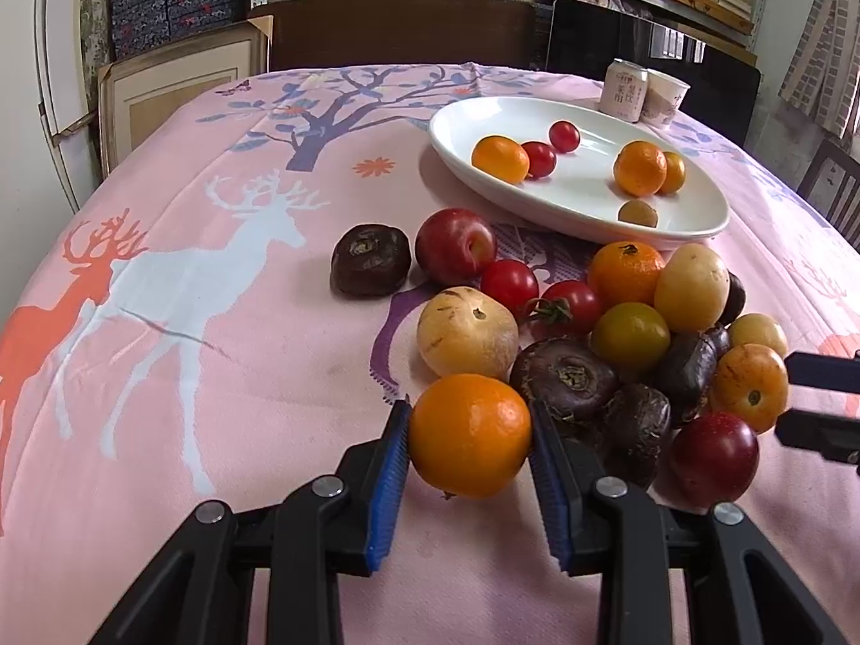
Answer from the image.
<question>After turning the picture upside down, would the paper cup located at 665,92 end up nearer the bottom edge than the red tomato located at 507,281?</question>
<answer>Yes.</answer>
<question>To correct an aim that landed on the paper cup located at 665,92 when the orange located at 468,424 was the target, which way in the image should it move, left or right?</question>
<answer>Left.</answer>
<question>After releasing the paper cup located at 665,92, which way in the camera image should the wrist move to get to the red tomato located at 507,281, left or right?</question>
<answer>Left.</answer>
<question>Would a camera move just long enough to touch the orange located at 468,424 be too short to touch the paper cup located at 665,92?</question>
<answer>Yes.</answer>
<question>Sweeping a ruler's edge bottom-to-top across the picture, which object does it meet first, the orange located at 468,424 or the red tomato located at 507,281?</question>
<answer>The orange.</answer>
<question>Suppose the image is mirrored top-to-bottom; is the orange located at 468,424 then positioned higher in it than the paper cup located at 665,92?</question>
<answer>Yes.</answer>
